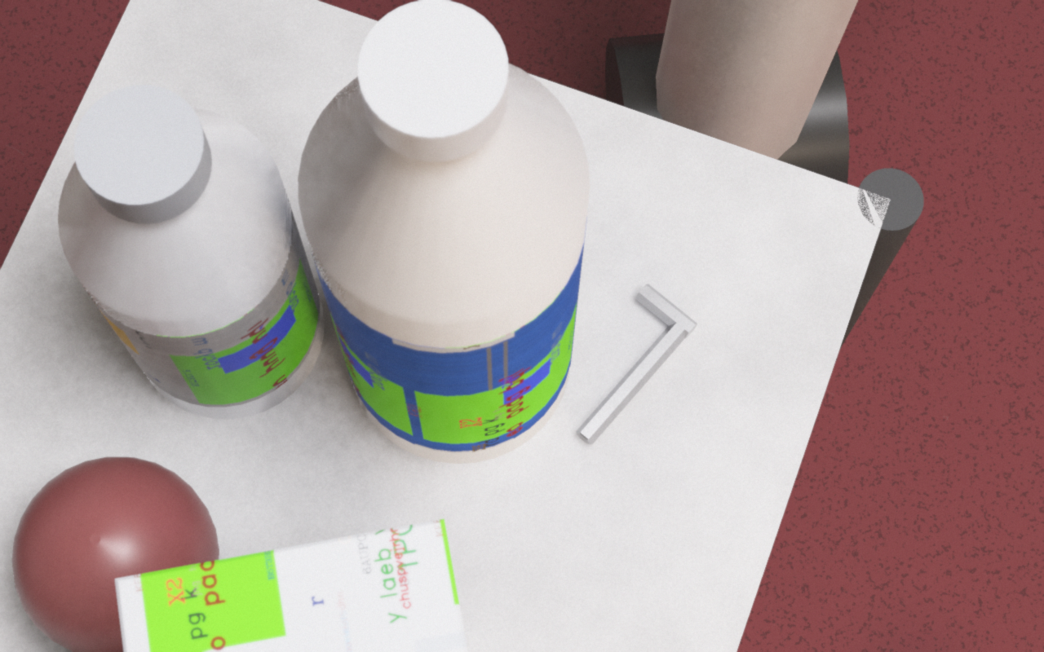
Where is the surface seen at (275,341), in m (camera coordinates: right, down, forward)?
(-0.068, 0.004, 0.522)

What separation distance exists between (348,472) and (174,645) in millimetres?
185

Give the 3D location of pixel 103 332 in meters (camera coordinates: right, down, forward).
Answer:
(-0.128, 0.002, 0.578)

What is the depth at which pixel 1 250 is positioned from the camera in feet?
3.588

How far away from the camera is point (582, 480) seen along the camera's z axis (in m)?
0.565

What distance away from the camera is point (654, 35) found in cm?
97.7

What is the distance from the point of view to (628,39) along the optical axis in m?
0.973

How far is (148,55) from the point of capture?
1.984ft

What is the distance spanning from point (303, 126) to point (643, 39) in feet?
1.326

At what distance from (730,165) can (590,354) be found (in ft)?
0.251

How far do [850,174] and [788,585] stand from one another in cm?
24.7

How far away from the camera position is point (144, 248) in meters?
0.456

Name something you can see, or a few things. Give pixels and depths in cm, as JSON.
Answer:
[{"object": "hex key", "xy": [643, 365], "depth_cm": 57.0}]

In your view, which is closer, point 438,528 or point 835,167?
point 438,528

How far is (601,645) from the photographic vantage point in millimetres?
551

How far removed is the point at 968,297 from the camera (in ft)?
3.572

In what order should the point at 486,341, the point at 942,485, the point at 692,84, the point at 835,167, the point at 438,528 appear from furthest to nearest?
the point at 942,485 > the point at 835,167 > the point at 692,84 > the point at 486,341 > the point at 438,528

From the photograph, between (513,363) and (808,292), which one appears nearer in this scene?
(513,363)
